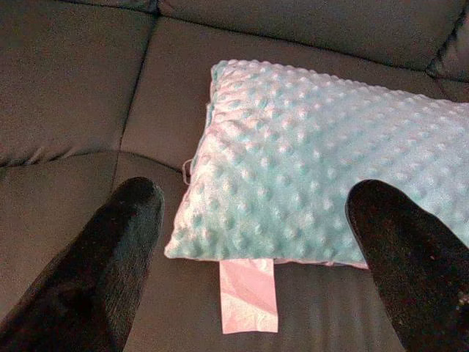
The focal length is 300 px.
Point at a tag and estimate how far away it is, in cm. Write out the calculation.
Position in the image: (249, 298)
Opposite edges: (246, 259), (250, 331)
Apparent size = √((250 − 246)² + (331 − 259)²) = 72 px
True size ≈ 5.7 cm
Distance = focal length × true size ÷ apparent size = 300 × 5.7 ÷ 72 = 23.8 cm
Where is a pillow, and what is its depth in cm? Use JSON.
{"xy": [316, 169], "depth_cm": 24.8}
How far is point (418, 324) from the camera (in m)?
0.07
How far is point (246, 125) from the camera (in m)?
0.27
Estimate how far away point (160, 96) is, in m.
0.38
